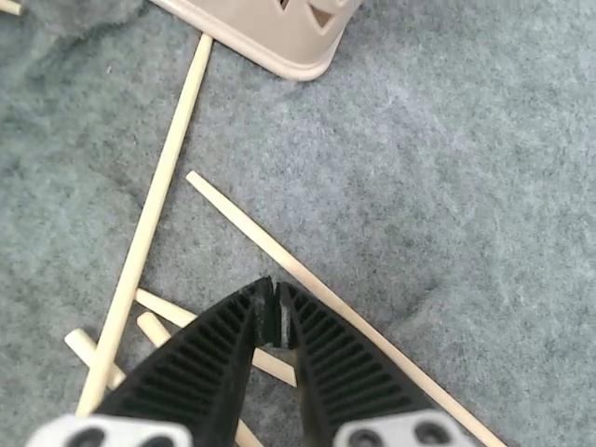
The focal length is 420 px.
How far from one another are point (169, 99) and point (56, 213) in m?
0.06

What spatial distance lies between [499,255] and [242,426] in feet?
0.45

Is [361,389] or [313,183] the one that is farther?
[313,183]

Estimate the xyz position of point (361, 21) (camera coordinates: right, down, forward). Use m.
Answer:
(0.026, -0.096, 0.201)

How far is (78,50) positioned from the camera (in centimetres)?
15.0

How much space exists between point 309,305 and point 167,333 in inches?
2.04

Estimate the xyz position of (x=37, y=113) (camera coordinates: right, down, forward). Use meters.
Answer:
(-0.091, -0.037, 0.142)

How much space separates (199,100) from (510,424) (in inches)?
7.44

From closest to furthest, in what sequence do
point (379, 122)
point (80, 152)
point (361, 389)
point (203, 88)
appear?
point (361, 389) < point (80, 152) < point (203, 88) < point (379, 122)

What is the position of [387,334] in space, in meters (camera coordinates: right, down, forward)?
(0.033, 0.045, 0.171)

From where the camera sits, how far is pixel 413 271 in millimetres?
183

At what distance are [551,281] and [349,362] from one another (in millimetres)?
158

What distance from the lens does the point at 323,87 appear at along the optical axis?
0.19m

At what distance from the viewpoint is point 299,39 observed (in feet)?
0.52

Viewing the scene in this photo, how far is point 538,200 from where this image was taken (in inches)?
8.51

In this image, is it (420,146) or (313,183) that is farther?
(420,146)

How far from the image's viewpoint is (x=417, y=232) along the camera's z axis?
0.617 feet

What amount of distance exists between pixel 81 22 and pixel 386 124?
0.420 feet

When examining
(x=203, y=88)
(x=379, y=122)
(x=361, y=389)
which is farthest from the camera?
(x=379, y=122)

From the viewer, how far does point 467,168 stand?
20.5cm

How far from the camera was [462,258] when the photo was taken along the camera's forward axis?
0.633ft

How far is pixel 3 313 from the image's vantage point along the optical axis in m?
0.13

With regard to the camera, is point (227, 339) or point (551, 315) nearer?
point (227, 339)
